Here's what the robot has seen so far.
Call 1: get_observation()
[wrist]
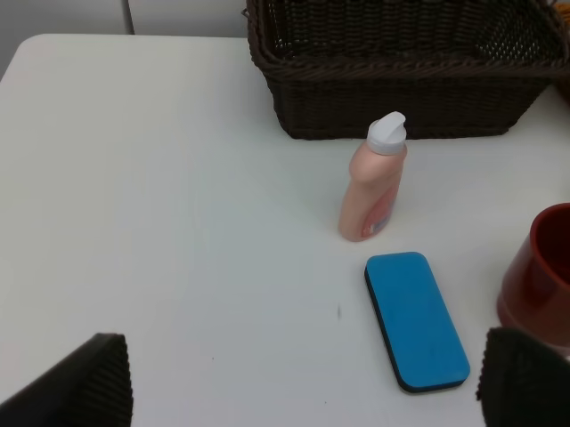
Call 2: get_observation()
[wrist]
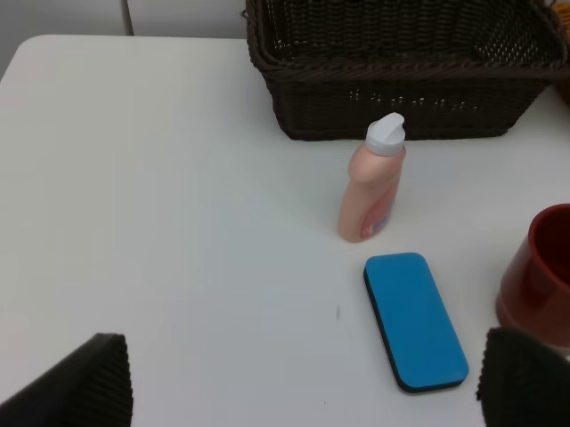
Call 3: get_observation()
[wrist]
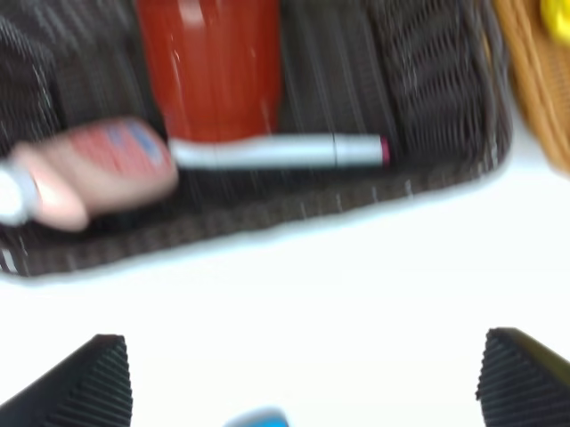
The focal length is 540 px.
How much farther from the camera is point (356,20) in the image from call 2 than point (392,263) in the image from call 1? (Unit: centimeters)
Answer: 16.7cm
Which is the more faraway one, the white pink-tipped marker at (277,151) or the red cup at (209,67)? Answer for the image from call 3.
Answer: the white pink-tipped marker
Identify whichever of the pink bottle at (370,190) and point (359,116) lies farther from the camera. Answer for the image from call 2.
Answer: point (359,116)
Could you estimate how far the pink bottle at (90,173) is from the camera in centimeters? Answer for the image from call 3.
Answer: roughly 29.6cm
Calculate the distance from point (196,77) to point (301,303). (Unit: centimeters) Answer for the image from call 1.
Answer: roughly 30.7cm
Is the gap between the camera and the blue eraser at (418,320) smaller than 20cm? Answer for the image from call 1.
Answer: no
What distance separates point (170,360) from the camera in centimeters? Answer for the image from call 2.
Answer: roughly 38.9cm
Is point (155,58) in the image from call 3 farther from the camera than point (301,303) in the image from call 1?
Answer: no
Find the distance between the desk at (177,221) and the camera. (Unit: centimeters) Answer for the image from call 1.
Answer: roughly 47.5cm
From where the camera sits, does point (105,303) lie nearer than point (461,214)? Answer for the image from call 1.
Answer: yes
